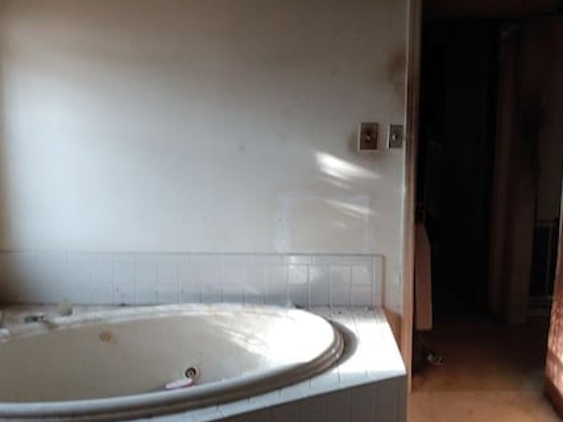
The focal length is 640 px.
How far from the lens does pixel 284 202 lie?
3138mm

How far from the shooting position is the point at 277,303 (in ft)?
10.6

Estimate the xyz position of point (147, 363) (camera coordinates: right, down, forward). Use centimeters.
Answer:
(-63, 72, 304)

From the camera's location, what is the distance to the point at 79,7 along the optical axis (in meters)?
3.00

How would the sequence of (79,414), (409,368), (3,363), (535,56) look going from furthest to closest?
(535,56) → (409,368) → (3,363) → (79,414)

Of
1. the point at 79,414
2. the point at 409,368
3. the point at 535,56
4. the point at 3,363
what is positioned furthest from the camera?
the point at 535,56

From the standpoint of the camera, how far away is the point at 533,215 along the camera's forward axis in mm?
4158

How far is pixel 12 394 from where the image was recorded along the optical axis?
274cm

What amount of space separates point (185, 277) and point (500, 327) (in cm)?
218

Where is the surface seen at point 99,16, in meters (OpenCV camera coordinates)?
(-0.86, -0.91, 3.00)

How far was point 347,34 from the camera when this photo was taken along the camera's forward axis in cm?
298

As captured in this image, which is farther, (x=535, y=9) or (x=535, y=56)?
(x=535, y=56)

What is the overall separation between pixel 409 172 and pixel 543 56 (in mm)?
1631

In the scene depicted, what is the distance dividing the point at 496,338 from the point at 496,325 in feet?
0.79

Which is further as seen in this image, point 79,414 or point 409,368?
point 409,368

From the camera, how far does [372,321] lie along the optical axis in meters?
3.00

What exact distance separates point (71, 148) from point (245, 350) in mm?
1287

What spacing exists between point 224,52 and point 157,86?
1.19 feet

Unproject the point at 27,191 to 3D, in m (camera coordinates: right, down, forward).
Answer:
(-1.26, -0.10, 3.17)

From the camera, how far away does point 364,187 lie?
123 inches

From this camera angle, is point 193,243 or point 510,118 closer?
point 193,243

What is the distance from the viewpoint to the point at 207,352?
3073 millimetres

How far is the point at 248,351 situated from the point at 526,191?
221cm
